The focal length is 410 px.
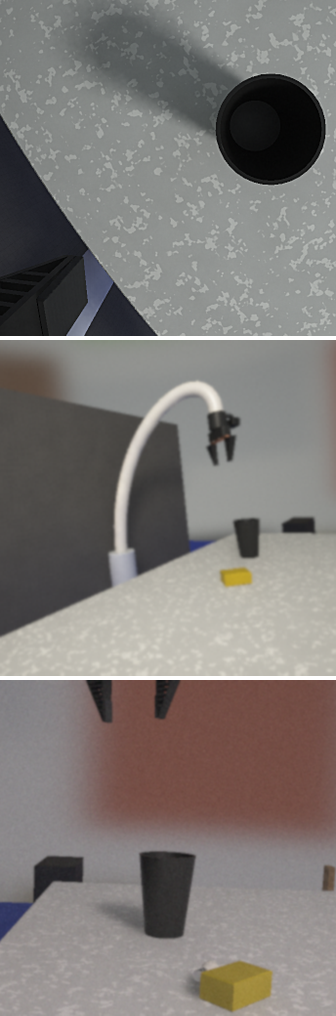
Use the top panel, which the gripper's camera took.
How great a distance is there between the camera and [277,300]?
15.36 inches

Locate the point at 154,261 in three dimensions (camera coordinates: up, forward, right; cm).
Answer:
(-9.2, 39.7, -1.4)

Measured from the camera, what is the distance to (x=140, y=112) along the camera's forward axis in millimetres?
380

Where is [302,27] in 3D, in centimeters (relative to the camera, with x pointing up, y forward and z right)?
(13.4, 35.4, 12.3)

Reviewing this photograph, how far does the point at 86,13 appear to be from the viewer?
0.37m

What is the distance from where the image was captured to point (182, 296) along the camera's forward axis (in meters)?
0.40

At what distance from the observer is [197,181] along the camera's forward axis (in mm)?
383

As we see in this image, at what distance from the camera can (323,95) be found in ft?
1.18

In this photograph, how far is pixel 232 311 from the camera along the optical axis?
39.6cm

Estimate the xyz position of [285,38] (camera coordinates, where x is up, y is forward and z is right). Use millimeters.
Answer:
(122, 357, 107)

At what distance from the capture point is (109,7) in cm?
37.1

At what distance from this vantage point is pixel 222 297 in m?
0.40
